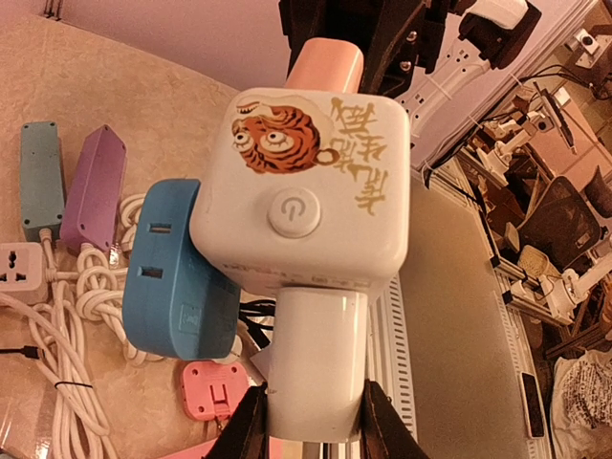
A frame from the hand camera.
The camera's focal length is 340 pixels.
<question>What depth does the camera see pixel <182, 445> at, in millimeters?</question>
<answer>roughly 249 mm</answer>
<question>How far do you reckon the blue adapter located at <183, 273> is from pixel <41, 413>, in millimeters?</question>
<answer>roughly 263 mm</answer>
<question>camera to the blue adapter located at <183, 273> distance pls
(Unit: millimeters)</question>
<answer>roughly 87 mm</answer>
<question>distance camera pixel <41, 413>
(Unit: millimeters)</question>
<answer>roughly 194 mm</answer>
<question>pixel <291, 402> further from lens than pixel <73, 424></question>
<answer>nope</answer>
